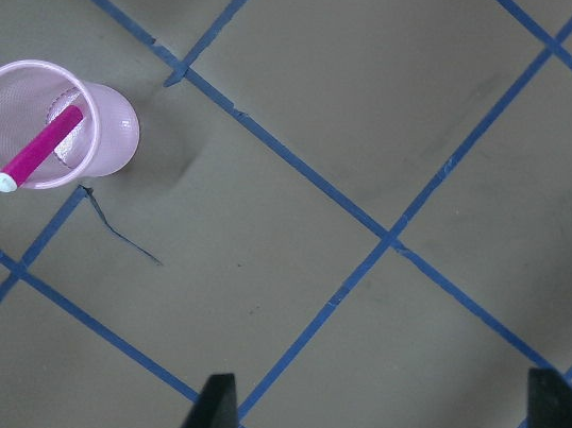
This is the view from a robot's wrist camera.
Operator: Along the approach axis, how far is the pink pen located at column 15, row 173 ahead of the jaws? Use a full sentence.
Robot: The forward offset of the pink pen located at column 15, row 173 from the gripper's fingertips along the gripper's pointing direction is 191 mm.
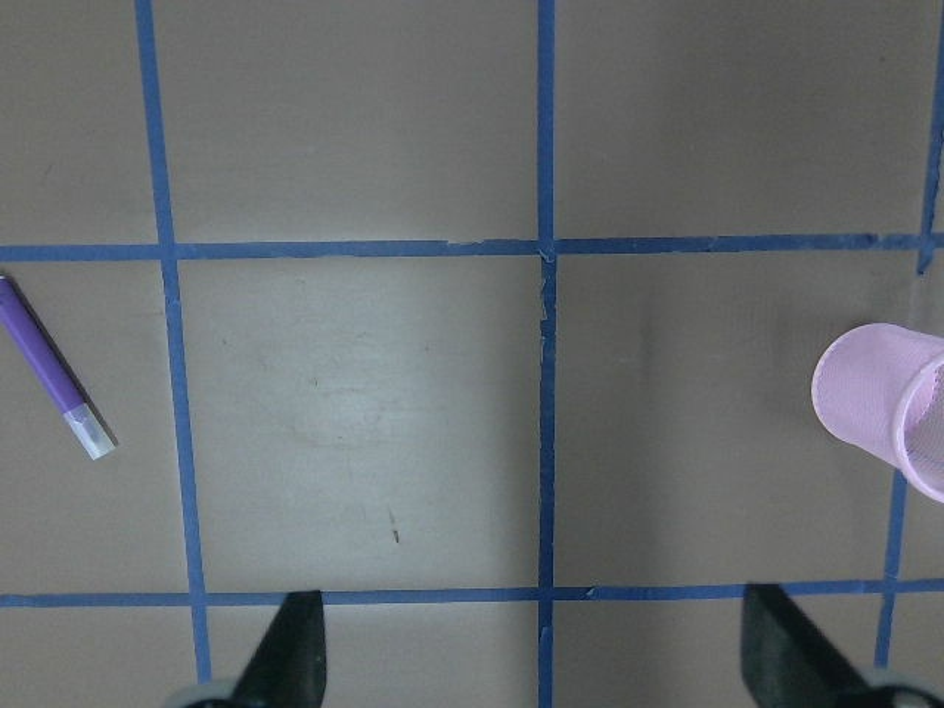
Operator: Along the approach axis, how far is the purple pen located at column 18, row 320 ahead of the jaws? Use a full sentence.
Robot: The forward offset of the purple pen located at column 18, row 320 from the gripper's fingertips along the gripper's pointing direction is 275 mm.
